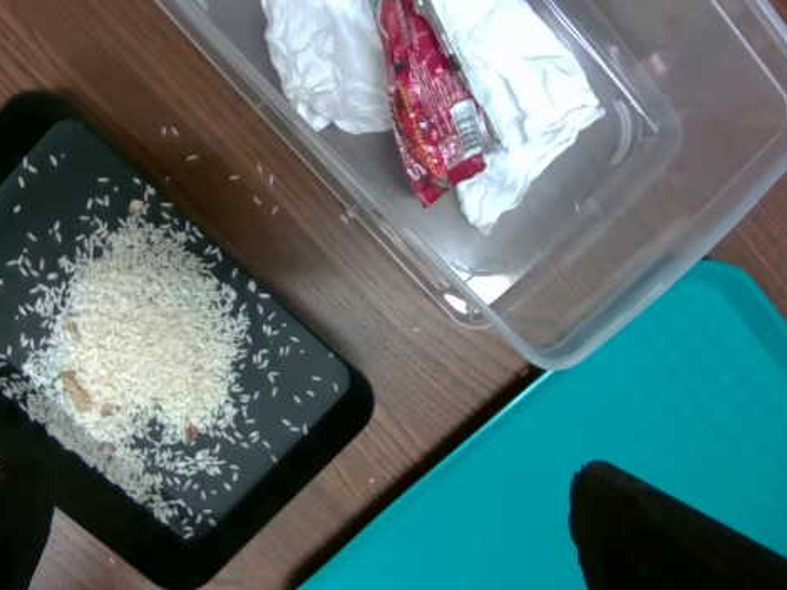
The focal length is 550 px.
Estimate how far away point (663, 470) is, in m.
0.389
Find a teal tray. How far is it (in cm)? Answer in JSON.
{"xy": [705, 404], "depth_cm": 38.3}
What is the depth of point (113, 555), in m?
0.377
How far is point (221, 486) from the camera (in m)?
0.371
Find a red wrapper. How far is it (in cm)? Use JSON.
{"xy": [441, 136], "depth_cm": 31.9}
